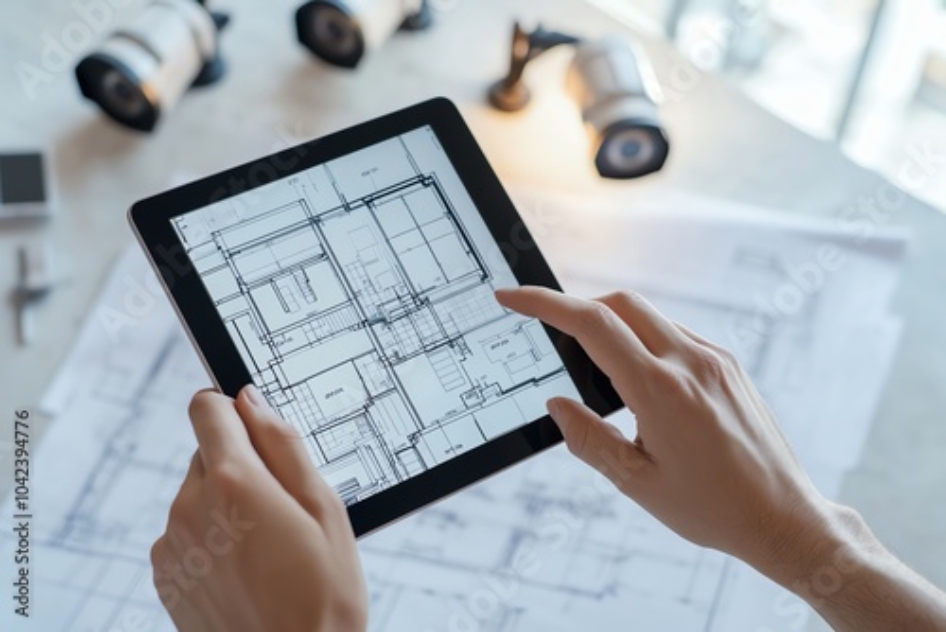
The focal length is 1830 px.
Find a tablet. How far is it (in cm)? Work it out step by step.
Position in the image: (375, 307)
Edges: (205, 178), (545, 447)
Apparent span = √((545 − 205)² + (447 − 178)²) = 434 px
Actual span ≈ 22.0 cm
Depth = focal length × actual span ÷ apparent span = 1830 × 22.0 ÷ 434 = 92.8 cm
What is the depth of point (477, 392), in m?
0.927
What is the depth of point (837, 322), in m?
1.091
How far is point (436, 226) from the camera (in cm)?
95.1
